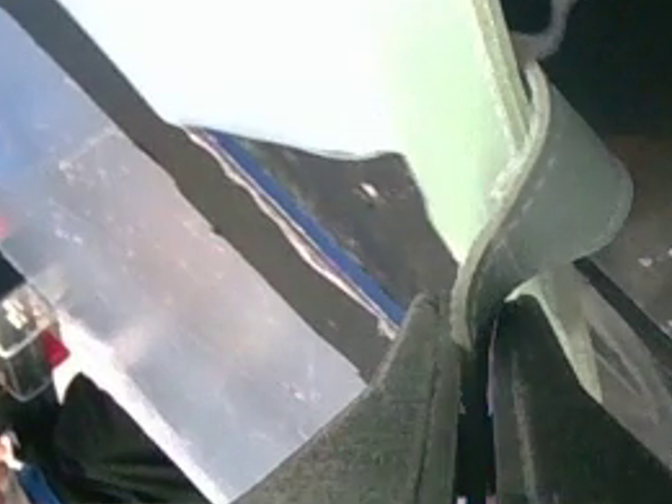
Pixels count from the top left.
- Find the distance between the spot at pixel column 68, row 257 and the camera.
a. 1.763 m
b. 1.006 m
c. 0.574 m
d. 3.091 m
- c.
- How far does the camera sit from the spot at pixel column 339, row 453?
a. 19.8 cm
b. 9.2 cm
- b.
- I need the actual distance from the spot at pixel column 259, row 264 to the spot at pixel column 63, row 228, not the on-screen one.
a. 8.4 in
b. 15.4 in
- a.
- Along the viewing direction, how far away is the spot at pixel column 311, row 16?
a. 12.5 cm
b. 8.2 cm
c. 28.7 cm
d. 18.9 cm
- d.
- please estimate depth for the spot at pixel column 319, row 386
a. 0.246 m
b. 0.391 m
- b.
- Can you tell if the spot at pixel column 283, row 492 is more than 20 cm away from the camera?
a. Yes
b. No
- b.
